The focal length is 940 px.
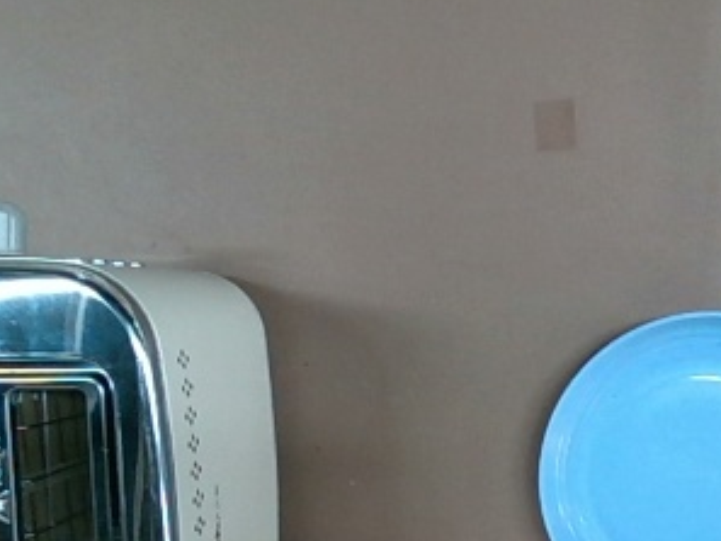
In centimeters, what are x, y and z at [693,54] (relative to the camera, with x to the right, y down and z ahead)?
(19.5, -12.6, 55.0)

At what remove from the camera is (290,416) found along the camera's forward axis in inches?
23.19

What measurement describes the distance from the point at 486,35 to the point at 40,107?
276 millimetres

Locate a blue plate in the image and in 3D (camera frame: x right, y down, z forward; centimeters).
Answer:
(705, 476), at (20.7, 12.3, 53.5)

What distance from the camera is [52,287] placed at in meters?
0.42

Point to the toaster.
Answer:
(205, 508)

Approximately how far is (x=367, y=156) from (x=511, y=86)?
0.10m

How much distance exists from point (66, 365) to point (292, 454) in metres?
0.20

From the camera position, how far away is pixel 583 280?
0.56m

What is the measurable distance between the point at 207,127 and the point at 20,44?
0.411 feet

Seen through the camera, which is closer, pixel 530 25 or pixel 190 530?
pixel 190 530

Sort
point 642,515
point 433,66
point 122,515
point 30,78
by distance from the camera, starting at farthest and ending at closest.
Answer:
point 30,78 → point 433,66 → point 642,515 → point 122,515

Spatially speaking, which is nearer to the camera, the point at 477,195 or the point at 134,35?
the point at 477,195

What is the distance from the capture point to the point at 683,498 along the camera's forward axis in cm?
53.6

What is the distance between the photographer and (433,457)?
0.57 metres

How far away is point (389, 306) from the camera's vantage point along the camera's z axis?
57.9 cm

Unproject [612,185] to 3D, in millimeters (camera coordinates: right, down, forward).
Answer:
(150, -50, 556)

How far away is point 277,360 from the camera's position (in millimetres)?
591

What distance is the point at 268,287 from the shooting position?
0.59 meters
